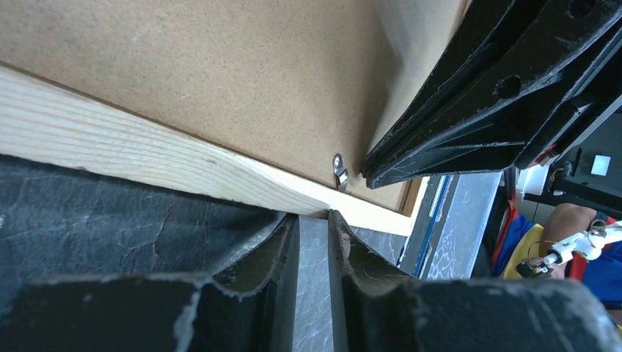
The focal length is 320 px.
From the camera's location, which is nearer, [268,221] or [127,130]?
[127,130]

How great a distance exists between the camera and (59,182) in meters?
0.079

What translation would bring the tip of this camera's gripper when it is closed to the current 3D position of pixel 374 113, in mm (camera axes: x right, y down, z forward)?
(36, -55, 34)

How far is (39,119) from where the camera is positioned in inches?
2.56

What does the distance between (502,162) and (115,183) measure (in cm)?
17.8

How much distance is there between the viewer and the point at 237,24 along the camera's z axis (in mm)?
100

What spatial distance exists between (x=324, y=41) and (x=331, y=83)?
0.019 metres

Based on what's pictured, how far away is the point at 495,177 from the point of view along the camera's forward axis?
70.4cm

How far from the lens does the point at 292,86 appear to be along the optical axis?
126 millimetres

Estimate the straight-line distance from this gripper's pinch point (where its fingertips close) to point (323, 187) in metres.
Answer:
0.015

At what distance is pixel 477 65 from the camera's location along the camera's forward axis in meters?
0.137

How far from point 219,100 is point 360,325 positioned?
0.080m

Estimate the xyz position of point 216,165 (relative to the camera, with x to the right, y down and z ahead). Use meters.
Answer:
(-0.031, -0.004, 0.100)

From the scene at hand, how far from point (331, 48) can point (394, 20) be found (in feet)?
0.198

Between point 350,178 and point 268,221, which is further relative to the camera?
point 350,178

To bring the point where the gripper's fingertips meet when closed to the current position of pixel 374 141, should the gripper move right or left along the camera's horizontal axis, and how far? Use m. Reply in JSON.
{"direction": "right", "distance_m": 0.037}

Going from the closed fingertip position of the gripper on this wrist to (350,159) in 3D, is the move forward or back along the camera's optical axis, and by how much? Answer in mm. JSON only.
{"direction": "forward", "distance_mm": 24}

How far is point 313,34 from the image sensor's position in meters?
0.128

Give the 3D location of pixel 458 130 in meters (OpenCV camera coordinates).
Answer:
(0.064, -0.021, 0.143)

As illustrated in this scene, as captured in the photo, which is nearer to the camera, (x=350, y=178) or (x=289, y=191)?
(x=289, y=191)

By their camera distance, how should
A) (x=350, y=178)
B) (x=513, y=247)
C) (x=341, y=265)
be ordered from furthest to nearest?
(x=513, y=247) > (x=350, y=178) > (x=341, y=265)

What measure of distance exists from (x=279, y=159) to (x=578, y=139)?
14.2 centimetres

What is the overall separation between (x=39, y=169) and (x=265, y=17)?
79mm

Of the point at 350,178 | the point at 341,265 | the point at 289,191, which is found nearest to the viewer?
the point at 341,265

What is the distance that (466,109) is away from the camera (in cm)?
13.7

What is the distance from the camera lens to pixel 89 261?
0.089m

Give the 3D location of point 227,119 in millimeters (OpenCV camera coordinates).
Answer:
(-29, -19, 105)
